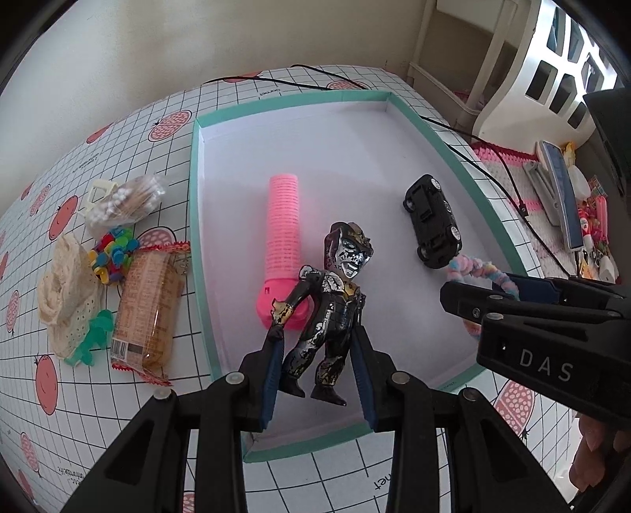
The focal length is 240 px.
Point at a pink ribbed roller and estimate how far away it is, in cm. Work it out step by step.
Pixel: (282, 221)
Endpoints: (266, 249), (300, 253)
Apparent size = √((300 - 266)² + (253 - 249)²) = 34 px
Real size ≈ 2.1 cm
Distance = focal length · real size / apparent size = 240 · 2.1 / 34 = 14.8 cm
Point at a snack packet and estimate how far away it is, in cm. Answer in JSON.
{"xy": [147, 307], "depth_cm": 12.6}
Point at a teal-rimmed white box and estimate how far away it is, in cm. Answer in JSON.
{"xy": [196, 236], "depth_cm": 14.0}
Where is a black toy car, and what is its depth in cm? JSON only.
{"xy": [434, 221], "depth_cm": 15.6}
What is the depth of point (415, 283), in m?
0.161
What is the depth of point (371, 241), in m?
0.172
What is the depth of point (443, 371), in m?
0.138
